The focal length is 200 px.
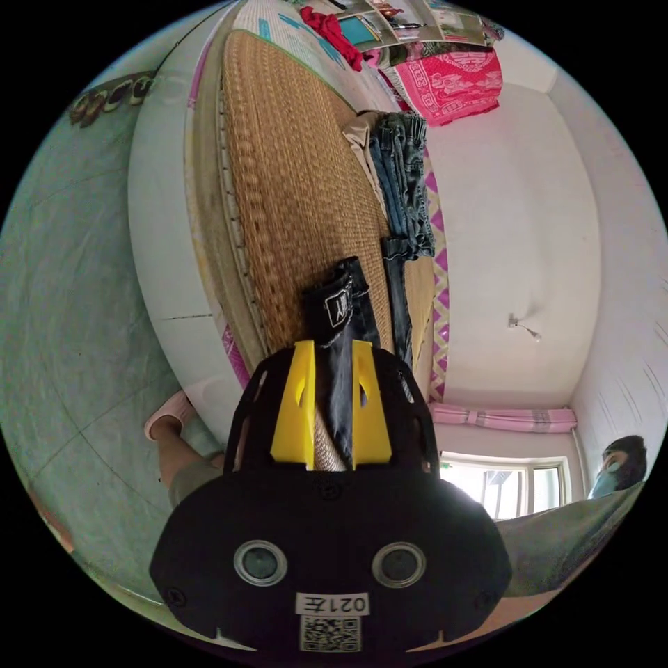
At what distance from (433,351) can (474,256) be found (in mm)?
1305

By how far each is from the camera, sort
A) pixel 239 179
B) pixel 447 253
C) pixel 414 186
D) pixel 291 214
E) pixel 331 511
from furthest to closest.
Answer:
pixel 447 253 > pixel 414 186 > pixel 291 214 > pixel 239 179 > pixel 331 511

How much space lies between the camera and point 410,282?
0.763m

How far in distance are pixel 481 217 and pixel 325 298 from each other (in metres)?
2.348

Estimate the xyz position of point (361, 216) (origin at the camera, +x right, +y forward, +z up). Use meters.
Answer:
(0.051, 0.338, 0.243)

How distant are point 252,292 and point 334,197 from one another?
0.212m

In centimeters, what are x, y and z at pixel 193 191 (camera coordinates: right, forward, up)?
(-11.8, 10.8, 12.4)

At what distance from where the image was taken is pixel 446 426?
234.3 cm

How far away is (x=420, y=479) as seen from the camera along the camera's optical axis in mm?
48

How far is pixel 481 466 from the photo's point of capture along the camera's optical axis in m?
1.717

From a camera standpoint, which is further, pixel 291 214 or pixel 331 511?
pixel 291 214

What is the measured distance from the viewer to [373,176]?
1.188ft

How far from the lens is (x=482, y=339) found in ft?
6.584

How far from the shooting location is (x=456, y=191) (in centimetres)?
147.0

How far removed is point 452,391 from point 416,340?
220.2 centimetres

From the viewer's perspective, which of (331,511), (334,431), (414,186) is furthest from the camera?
(414,186)

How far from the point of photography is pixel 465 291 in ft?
6.278

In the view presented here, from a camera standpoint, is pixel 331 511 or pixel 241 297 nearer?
pixel 331 511

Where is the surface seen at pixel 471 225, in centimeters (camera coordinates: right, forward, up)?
(144.2, 156.1, 121.9)

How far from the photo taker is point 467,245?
5.511 feet

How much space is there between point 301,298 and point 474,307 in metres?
2.414

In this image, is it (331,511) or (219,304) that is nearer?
(331,511)

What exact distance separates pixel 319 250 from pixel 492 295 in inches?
93.29
